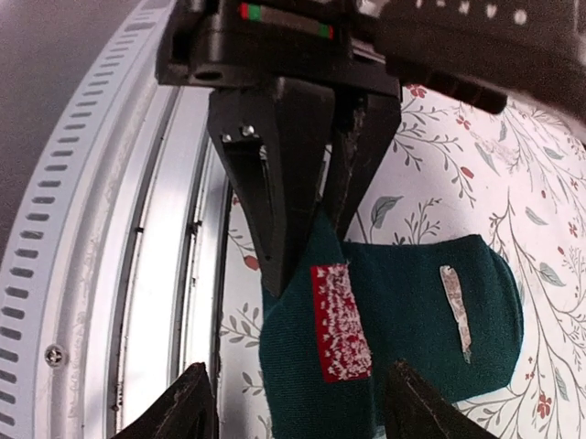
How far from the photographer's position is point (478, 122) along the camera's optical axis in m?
0.222

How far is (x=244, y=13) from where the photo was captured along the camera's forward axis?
0.223 feet

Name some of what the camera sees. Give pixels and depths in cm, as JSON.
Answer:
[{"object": "socks", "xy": [403, 320], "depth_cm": 13.7}]

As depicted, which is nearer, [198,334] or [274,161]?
[274,161]

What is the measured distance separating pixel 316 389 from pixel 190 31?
114 millimetres

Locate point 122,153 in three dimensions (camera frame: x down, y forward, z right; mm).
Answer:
(-37, 160, -100)

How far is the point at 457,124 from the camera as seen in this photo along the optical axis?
215 mm

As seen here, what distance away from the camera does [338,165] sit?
0.110 metres

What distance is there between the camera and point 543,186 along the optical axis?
0.203 metres

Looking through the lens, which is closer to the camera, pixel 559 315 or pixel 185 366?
pixel 185 366

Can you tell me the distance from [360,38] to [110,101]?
0.569 feet

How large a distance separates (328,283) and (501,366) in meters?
0.117

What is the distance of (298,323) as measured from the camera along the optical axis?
0.100m

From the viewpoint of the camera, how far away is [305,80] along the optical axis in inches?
3.18

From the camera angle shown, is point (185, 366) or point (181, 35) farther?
point (185, 366)

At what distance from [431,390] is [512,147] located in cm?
23.3

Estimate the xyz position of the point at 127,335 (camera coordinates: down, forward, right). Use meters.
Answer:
(0.053, 0.120, -0.075)

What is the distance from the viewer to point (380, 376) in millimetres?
123
